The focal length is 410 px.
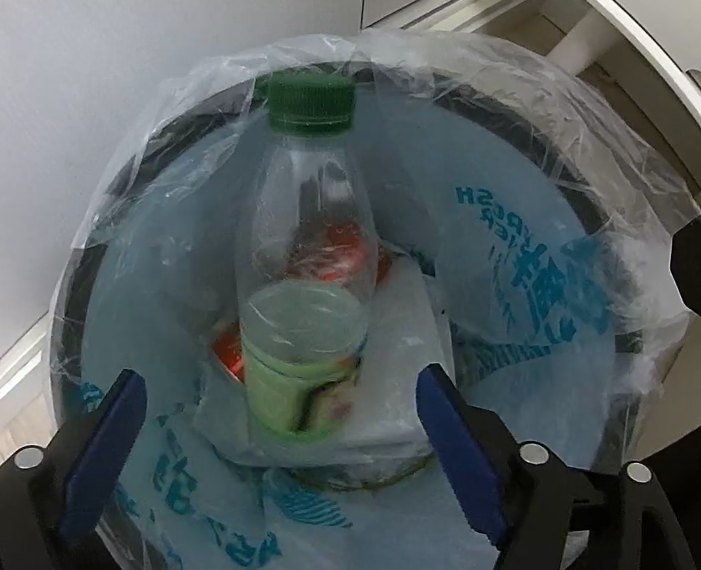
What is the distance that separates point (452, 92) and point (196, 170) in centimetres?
11.7

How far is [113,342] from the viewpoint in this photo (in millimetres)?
162

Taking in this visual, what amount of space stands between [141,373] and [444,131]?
19.0 centimetres

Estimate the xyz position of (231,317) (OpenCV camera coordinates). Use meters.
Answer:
(-0.084, 0.024, 0.283)

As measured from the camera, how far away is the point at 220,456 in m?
0.252

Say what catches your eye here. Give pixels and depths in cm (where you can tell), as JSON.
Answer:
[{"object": "round trash bin", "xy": [611, 359], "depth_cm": 15.6}, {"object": "red soda can", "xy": [337, 248]}, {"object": "clear plastic bottle", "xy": [304, 258]}]

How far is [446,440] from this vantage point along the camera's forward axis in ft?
0.302

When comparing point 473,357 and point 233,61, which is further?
point 473,357

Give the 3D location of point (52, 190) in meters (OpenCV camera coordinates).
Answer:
(-0.202, -0.065, 0.224)

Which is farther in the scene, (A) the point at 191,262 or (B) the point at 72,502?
(A) the point at 191,262

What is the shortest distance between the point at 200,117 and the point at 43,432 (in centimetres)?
47.3

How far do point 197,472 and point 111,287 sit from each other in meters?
0.119

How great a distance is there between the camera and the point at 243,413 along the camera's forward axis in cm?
26.3

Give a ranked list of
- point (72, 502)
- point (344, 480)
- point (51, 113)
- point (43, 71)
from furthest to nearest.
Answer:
point (344, 480)
point (51, 113)
point (43, 71)
point (72, 502)

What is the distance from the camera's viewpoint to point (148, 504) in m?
0.143

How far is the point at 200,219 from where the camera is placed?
0.189 meters

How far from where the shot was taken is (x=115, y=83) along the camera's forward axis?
20.1 centimetres

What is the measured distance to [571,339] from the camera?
0.590 feet
